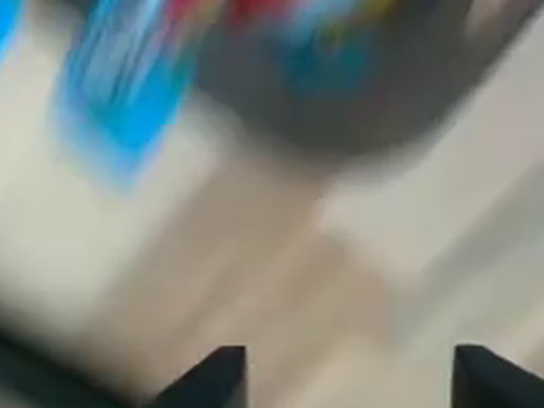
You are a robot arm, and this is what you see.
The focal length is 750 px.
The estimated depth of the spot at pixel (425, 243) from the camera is 0.247 metres.
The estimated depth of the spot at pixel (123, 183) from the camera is 0.244 metres.
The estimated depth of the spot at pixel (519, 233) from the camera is 0.243 metres.
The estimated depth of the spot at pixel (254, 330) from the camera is 0.267 metres.
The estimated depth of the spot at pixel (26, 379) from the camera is 0.276 metres.
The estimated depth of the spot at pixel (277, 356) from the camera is 0.272 metres.
